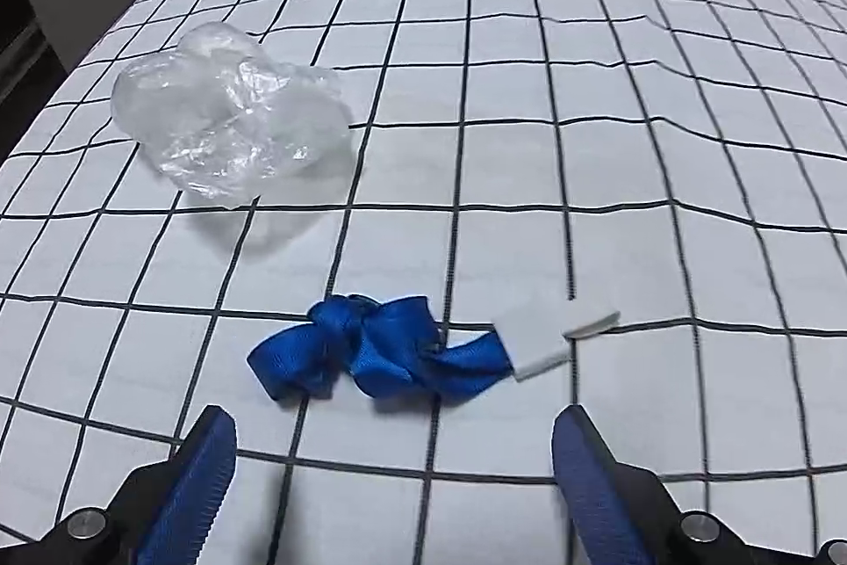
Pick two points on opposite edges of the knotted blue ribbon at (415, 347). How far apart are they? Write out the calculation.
Actual span ~ 7.1 cm
Endpoints: (256, 346), (503, 348)
Span in the image = sqrt((503 - 256)**2 + (348 - 346)**2) = 247 px
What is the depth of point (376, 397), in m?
0.142
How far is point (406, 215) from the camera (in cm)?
19.1
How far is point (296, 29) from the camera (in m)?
0.283
